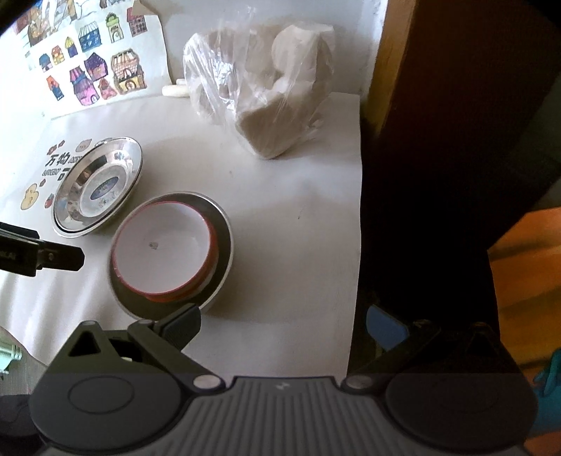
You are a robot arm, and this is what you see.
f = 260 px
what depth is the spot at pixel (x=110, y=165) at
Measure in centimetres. 31.2 centimeters
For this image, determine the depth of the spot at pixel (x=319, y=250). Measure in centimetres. 25.7 centimeters
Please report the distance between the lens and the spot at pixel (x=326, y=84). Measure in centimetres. 28.1 centimeters
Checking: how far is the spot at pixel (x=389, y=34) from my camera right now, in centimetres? 21.4 centimeters
